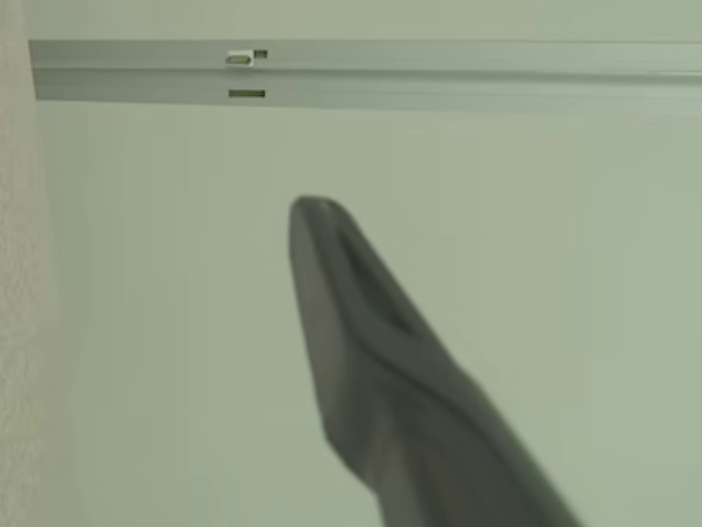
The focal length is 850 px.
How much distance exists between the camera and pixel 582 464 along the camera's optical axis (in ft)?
3.159

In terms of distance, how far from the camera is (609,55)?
71.7cm

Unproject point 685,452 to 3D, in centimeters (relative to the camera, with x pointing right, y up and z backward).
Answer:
(31.1, -17.9, -96.1)

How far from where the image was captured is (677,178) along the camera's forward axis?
783mm

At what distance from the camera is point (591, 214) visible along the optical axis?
2.630ft

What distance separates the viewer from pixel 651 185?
78.6 centimetres

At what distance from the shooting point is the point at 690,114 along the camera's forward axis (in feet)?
2.465

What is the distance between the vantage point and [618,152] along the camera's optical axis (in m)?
0.768

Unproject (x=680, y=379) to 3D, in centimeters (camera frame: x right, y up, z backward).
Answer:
(29.2, -10.3, -90.9)

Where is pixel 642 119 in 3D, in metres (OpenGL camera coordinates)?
(0.223, 0.117, -0.753)

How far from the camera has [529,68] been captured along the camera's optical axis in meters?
0.719

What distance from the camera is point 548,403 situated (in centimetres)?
92.3
